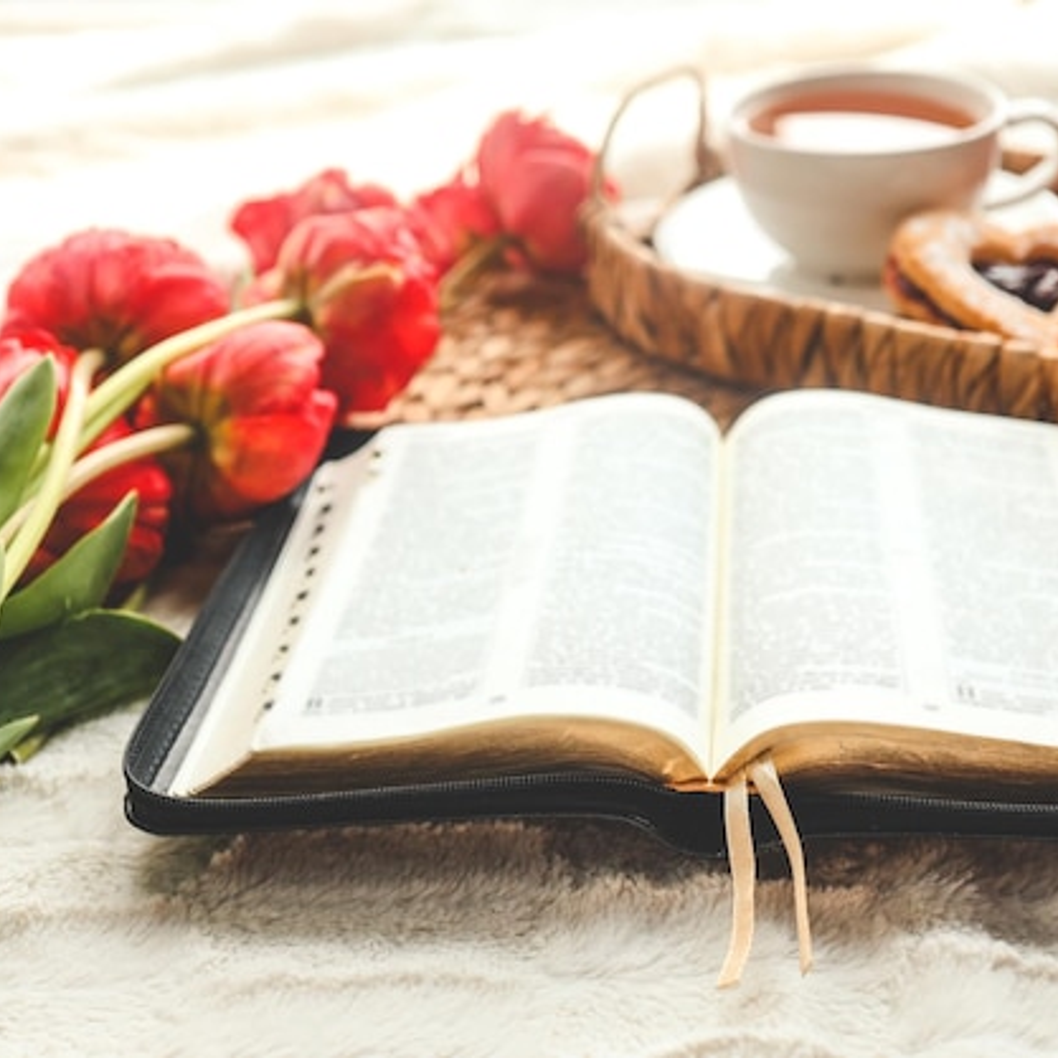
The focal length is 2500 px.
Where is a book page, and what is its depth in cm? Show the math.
Location: (506, 579)
Opposite edges: (222, 691), (714, 493)
Span in the image = √((714 - 222)² + (691 - 493)²) = 530 px
Physical span ≈ 13.8 cm
Depth = focal length · physical span / span in the image = 2500 · 13.8 / 530 = 65.1 cm
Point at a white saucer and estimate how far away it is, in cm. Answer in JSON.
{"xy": [762, 262], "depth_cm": 82.5}
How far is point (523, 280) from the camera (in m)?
0.89
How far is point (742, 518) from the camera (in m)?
0.68
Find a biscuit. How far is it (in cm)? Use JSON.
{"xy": [983, 242], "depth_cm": 77.8}
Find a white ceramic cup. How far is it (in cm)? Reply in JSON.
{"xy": [874, 158], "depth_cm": 78.0}
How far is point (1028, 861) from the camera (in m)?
0.60
